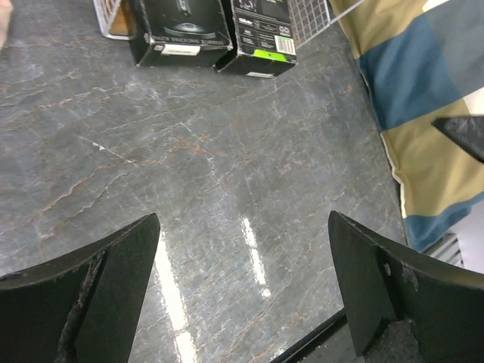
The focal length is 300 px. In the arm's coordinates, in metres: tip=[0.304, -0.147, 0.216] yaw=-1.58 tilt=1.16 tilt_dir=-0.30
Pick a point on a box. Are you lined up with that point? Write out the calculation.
Box: pixel (172, 32)
Where the gripper would land if lowered vertically: (139, 230)
Error right in the image ≈ 0.001 m
Error up in the image ≈ 0.196 m
Image right, in the arm's axes = (cos(yaw), sin(yaw)) = (cos(-1.58), sin(-1.58)) = (-0.009, -1.000)
Image up, in the arm's axes = (-sin(yaw), cos(yaw)) = (1.000, -0.009)
Move = error right · image right + error up · image up = 0.001 · (-0.009, -1.000) + 0.196 · (1.000, -0.009) = (0.196, -0.003) m
Target = tip + move = (0.304, -0.147) + (0.196, -0.003) = (0.500, -0.150) m
Length of the move = √(0.196² + (-0.003)²) = 0.196 m
Lined up (within 0.02 m)? 0.196 ≥ 0.02, so no
